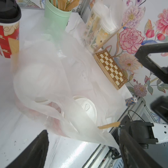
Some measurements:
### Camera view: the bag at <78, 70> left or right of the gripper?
left

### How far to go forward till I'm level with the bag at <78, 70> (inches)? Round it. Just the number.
16

